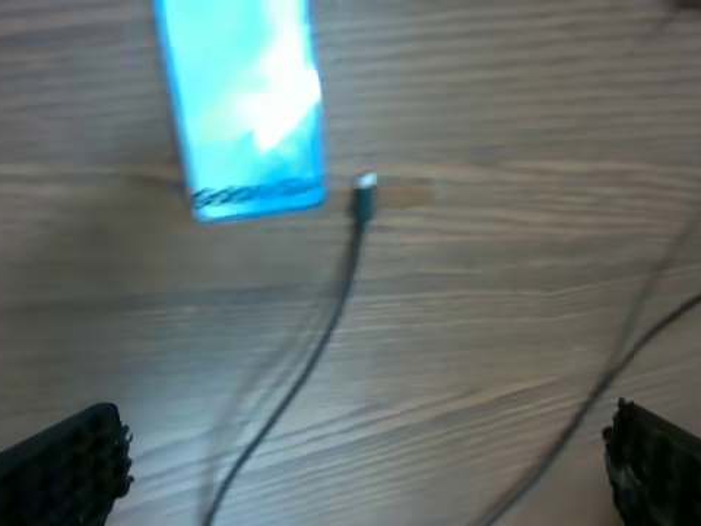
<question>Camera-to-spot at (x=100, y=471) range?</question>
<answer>8.6 cm</answer>
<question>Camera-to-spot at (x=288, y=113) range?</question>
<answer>25.9 cm</answer>
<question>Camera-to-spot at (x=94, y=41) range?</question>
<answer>23.6 cm</answer>
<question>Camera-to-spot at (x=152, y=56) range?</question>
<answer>24.4 cm</answer>
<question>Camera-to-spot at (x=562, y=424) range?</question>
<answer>37.9 cm</answer>
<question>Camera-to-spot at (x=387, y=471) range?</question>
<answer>34.7 cm</answer>
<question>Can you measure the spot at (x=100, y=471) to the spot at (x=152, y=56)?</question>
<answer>22.1 cm</answer>
